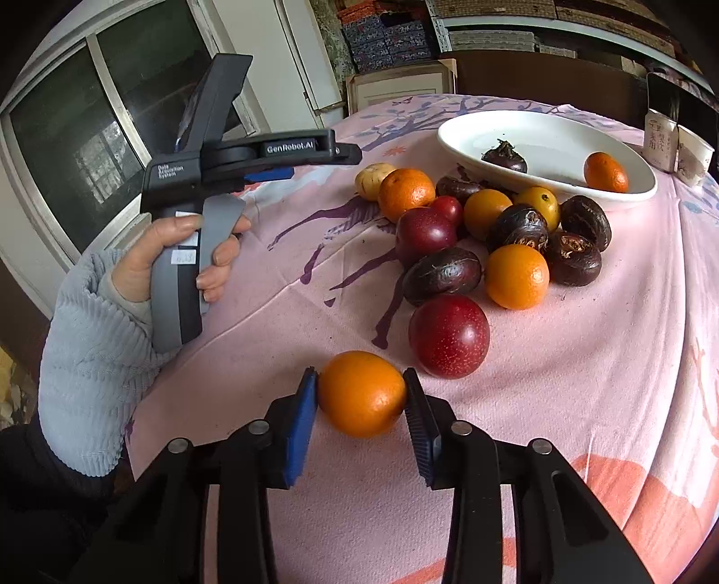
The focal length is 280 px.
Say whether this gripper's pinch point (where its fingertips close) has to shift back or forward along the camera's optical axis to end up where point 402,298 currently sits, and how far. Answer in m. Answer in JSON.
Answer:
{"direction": "forward", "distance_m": 0.039}

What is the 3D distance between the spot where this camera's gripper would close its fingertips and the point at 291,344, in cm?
5.8

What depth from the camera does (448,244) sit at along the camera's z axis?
158 millimetres

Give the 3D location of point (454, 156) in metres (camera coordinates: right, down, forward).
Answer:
(0.084, -0.135, 0.214)

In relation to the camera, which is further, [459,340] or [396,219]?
[396,219]

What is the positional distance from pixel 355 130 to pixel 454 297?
46.7 cm

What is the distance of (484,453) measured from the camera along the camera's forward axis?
0.063 meters

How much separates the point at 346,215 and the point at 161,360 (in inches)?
8.06

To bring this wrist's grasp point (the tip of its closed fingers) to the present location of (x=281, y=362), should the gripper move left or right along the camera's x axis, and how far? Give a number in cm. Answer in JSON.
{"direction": "left", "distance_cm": 4.9}

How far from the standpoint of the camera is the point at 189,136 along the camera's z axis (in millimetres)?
121

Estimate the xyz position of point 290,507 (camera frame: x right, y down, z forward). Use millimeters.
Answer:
(-32, 91, 98)

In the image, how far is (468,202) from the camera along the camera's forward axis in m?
0.170

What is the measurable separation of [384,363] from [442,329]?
28 mm

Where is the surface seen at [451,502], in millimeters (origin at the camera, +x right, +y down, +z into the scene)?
(36, 78, 86)

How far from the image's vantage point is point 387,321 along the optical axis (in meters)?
0.160

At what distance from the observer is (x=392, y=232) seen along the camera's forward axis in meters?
0.215

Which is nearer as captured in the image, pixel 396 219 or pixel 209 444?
pixel 209 444

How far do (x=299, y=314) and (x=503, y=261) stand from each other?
0.128 meters

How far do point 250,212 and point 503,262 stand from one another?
31.3 centimetres

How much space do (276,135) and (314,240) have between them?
0.109m

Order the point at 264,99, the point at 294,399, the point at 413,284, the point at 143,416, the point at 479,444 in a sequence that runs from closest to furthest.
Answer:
1. the point at 479,444
2. the point at 294,399
3. the point at 413,284
4. the point at 143,416
5. the point at 264,99

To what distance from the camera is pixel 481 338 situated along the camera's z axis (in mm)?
109

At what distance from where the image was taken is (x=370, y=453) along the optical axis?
11.0 cm

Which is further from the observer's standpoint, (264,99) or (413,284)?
(264,99)

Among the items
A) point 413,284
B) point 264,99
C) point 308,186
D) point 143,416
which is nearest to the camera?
point 413,284

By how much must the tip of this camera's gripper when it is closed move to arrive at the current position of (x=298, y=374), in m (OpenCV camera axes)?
(-0.036, 0.001, 0.019)

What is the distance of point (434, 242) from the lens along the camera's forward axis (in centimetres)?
15.4
